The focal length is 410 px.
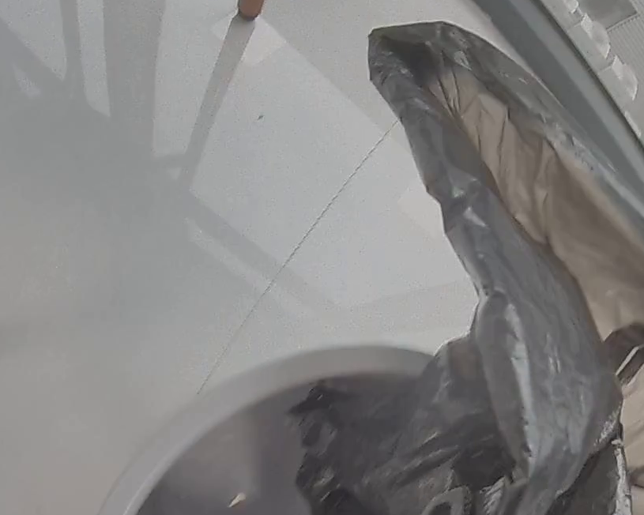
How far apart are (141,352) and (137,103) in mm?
222

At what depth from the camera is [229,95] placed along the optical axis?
0.42m

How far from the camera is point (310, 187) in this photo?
1.411ft

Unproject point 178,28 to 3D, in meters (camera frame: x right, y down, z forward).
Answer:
(-0.159, -0.232, 0.410)

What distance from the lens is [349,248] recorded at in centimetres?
43.1

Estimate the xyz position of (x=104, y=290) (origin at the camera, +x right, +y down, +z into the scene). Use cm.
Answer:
(-18.3, 2.4, 34.4)

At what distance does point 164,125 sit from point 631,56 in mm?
736

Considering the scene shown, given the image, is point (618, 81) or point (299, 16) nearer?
point (299, 16)

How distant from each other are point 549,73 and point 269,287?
60.0cm

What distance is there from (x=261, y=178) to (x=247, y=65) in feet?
0.42

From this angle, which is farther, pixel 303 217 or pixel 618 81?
pixel 618 81

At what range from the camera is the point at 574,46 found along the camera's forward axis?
0.61 m

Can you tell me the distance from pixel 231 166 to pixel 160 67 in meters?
0.12

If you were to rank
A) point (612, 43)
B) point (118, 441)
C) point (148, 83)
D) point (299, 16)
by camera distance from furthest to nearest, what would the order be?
point (612, 43) > point (299, 16) > point (148, 83) > point (118, 441)

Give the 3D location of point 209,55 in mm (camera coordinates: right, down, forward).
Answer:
(-124, -205, 417)

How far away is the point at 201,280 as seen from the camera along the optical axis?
375mm

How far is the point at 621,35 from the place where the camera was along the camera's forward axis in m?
0.54

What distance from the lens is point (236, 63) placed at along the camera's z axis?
0.43 meters

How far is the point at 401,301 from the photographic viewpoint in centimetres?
44.0

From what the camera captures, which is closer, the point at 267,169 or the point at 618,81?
the point at 267,169

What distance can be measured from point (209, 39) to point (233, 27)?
33mm

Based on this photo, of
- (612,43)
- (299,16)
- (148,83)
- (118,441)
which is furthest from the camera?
(612,43)

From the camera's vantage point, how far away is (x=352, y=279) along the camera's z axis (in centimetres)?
42.5
